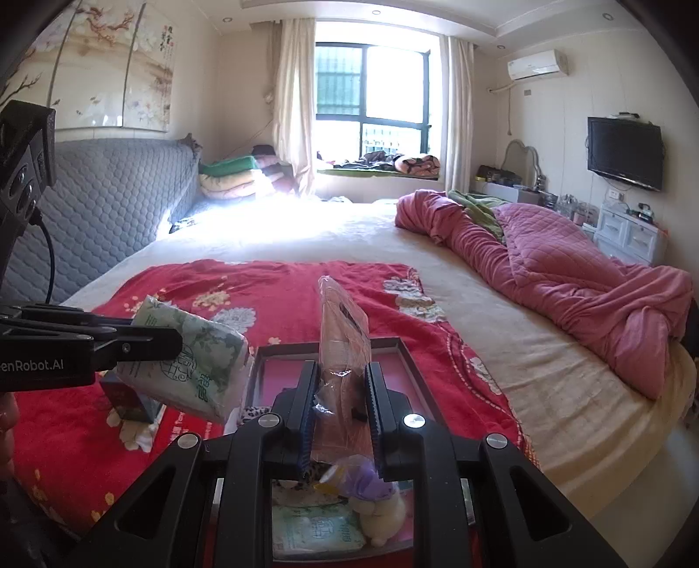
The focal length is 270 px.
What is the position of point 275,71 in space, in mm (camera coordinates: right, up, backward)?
(-719, 2390, -2014)

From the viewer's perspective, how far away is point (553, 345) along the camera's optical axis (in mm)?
423

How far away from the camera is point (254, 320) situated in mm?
506

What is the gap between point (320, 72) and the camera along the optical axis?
2.63 meters

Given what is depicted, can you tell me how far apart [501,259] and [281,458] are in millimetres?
792

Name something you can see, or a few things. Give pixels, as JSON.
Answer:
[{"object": "clear plastic bag", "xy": [343, 337]}, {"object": "grey headboard", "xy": [101, 219]}]

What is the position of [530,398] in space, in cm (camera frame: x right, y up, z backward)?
(28.0, -14.9, -31.6)

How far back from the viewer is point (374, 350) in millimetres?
415

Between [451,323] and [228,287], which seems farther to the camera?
[228,287]

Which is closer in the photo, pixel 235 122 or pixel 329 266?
pixel 329 266

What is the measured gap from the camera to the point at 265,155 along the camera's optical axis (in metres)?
2.25

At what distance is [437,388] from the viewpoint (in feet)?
1.14

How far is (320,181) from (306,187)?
0.30 m

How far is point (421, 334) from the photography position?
44.9 centimetres

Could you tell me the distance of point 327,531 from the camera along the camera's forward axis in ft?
0.53

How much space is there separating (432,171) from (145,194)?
2816 millimetres

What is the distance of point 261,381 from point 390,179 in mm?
2883

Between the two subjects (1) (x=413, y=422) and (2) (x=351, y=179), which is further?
(2) (x=351, y=179)
